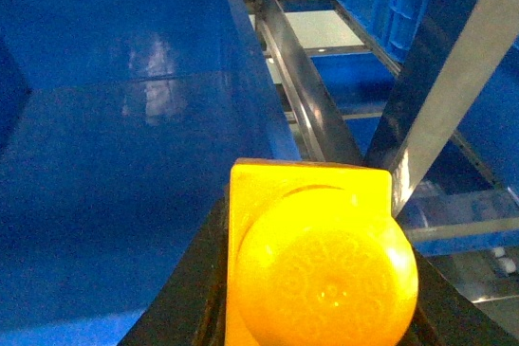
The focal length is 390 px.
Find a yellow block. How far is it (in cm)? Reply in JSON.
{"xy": [323, 275], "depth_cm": 6.1}
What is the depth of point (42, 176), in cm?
47.0
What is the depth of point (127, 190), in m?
0.455
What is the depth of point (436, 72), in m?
0.234
